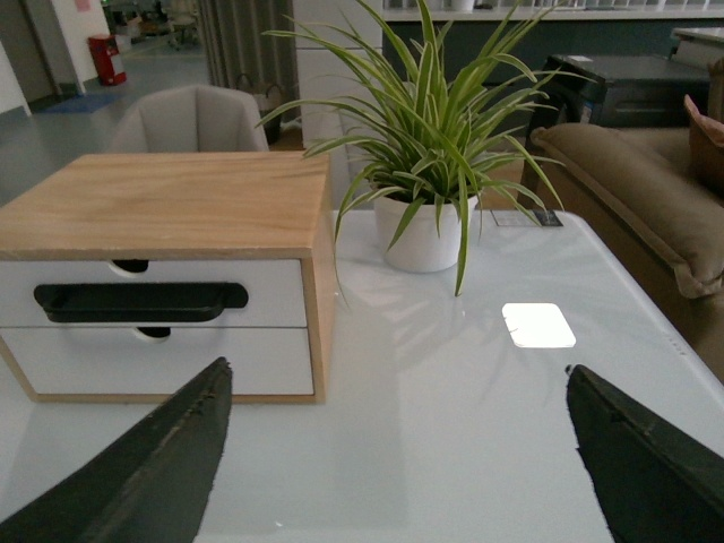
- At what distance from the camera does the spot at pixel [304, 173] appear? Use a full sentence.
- Measured from the camera, the spot at pixel [304, 173] is 22.1 inches away.
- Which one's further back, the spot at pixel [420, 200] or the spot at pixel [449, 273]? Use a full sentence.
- Comparing how far the spot at pixel [420, 200] and the spot at pixel [449, 273] are from the camera, the farther is the spot at pixel [449, 273].
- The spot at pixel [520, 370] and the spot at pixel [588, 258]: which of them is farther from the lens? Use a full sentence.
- Of the pair the spot at pixel [520, 370] and the spot at pixel [588, 258], the one farther out is the spot at pixel [588, 258].
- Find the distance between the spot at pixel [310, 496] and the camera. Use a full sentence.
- The camera sees the spot at pixel [310, 496] at a depth of 17.2 inches.
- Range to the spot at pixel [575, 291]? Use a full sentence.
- The spot at pixel [575, 291] lies at roughly 28.5 inches from the camera.
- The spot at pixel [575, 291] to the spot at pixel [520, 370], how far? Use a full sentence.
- The actual distance between the spot at pixel [575, 291] and the spot at pixel [520, 370] is close to 8.9 inches.
